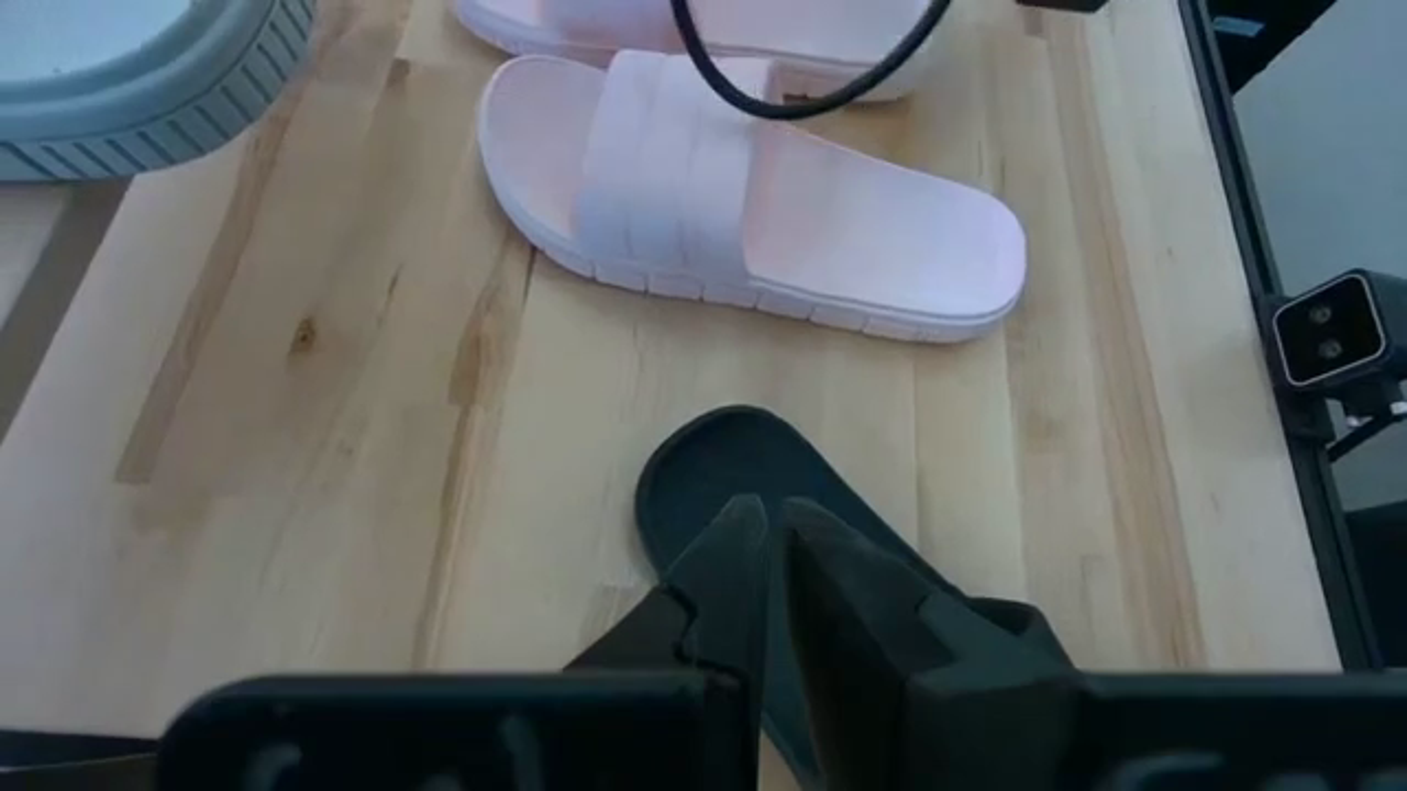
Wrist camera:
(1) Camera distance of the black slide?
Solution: Relative to the camera, the black slide sits at a depth of 271 mm.
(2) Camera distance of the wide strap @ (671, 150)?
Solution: Relative to the camera, the wide strap @ (671, 150) sits at a depth of 308 mm.
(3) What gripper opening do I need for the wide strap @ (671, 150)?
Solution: A gripper closing on the wide strap @ (671, 150) needs an opening of about 69 mm.
